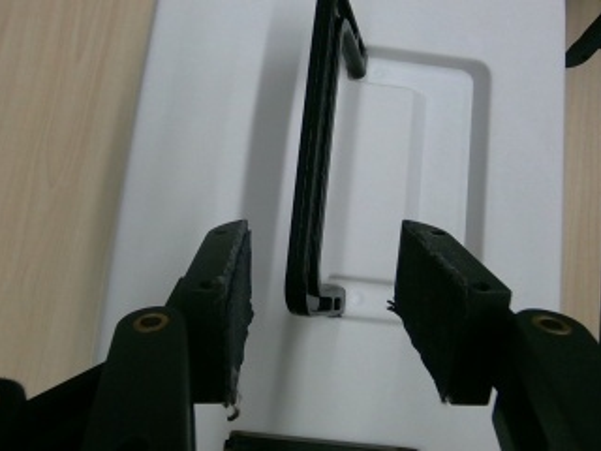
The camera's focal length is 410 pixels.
Q: How far off is the surface at (511, 190) from the surface at (117, 401)?
A: 6.3 inches
Q: How far off is the surface at (361, 27) from the surface at (515, 66)?
A: 2.6 inches
Q: How far off is the surface at (538, 115) from the surface at (369, 192)?
A: 3.1 inches
Q: At what distance from the camera does the surface at (361, 27) appear?
A: 6.8 inches
Q: Is the surface at (511, 190) at less than 4 inches from the camera? (yes/no)
A: no
Q: Say the depth of the surface at (369, 192).
A: 6.4 inches
Q: Between the surface at (515, 66) and the surface at (117, 401), which is nearer the lens?
A: the surface at (117, 401)
